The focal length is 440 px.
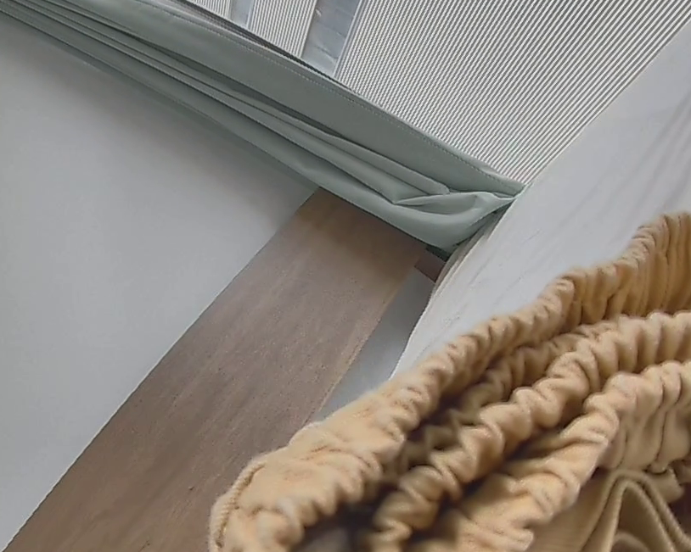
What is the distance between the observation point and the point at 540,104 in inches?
39.00

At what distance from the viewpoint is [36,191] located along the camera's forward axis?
3.818 feet

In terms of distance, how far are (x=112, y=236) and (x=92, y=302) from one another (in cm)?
21.8

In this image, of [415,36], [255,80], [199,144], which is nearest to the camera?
[415,36]

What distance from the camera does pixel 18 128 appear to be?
1.26 meters

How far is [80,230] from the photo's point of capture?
1.14 meters

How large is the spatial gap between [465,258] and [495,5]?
60.9 cm

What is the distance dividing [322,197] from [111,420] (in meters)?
0.88

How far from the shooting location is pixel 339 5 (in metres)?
1.08

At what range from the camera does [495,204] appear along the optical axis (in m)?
1.12

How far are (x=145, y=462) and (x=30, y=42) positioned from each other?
5.818 feet

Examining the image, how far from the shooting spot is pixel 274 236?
4.129 ft

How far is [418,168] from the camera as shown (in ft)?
3.90

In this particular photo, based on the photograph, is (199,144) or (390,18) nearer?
(390,18)

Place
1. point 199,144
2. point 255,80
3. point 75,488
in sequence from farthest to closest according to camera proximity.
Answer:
point 199,144 > point 255,80 > point 75,488

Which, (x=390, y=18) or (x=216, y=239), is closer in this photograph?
(x=390, y=18)

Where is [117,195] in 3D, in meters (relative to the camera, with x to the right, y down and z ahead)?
(-0.687, -0.260, 1.236)

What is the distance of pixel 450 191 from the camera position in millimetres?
1182

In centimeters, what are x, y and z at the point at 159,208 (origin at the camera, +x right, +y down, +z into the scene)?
(-55.4, -21.3, 125.1)

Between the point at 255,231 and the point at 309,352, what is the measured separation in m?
0.42

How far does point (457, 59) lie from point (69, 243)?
3.748ft

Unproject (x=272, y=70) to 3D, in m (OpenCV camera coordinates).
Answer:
(-0.193, -0.577, 1.176)

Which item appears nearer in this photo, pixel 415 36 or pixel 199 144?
pixel 415 36
